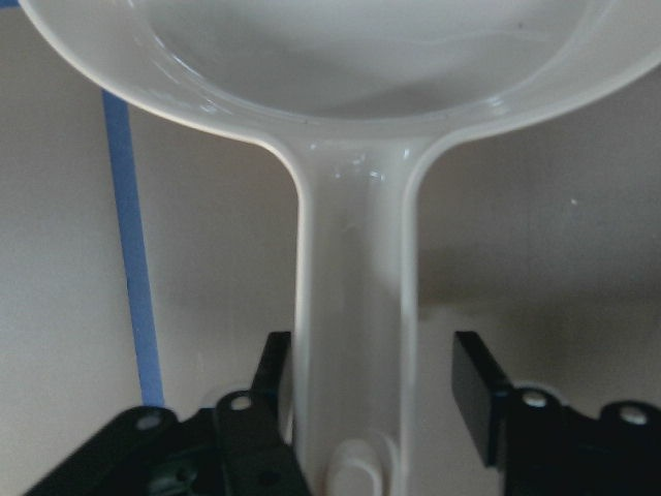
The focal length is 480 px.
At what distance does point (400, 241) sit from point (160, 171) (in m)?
0.11

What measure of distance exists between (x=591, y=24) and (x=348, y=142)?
103 millimetres

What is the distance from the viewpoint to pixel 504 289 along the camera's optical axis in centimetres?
19.0

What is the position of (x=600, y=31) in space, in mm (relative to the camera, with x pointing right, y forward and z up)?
(91, 167, 75)

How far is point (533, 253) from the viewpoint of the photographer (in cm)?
18.8

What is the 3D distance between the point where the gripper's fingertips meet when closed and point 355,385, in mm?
21

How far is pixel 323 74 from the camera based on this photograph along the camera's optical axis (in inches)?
7.10

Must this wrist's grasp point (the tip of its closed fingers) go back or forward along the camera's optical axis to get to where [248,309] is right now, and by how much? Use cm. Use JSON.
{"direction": "forward", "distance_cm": 3.9}

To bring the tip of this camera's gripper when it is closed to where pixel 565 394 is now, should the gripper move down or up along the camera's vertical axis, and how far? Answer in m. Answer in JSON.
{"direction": "down", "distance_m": 0.021}

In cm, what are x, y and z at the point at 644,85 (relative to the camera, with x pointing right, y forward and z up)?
(11.2, 17.7, 5.9)

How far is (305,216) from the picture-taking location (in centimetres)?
14.1

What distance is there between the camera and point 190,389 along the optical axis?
0.20 m

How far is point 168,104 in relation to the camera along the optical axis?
0.16m

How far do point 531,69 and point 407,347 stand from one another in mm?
112

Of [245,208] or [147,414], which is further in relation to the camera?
[245,208]

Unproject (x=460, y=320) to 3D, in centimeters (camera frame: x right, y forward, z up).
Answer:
(4.8, 19.3, -3.0)

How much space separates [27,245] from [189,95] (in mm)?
97

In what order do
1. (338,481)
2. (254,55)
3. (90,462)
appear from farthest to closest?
(254,55) → (338,481) → (90,462)

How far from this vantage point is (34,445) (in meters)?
0.21

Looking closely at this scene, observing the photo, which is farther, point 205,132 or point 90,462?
point 205,132

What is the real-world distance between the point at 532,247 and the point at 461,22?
0.09 meters

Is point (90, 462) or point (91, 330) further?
point (91, 330)

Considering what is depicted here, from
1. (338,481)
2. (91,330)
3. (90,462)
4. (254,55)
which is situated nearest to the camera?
(90,462)

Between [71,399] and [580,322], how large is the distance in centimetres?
21.5

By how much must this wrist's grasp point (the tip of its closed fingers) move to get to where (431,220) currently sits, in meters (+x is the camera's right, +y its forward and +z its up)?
(0.025, 0.029, 0.049)

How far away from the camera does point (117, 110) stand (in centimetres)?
19.0

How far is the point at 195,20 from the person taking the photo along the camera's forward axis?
0.18 meters
